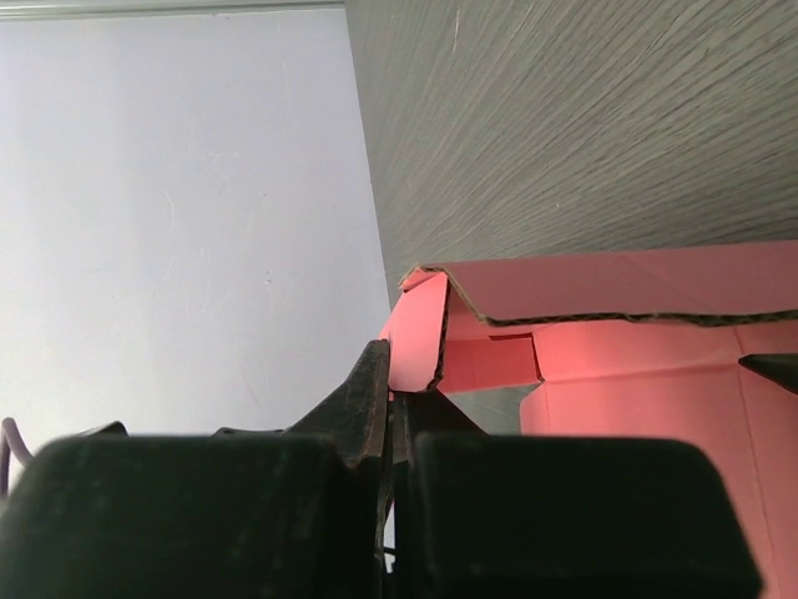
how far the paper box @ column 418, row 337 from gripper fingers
31 mm
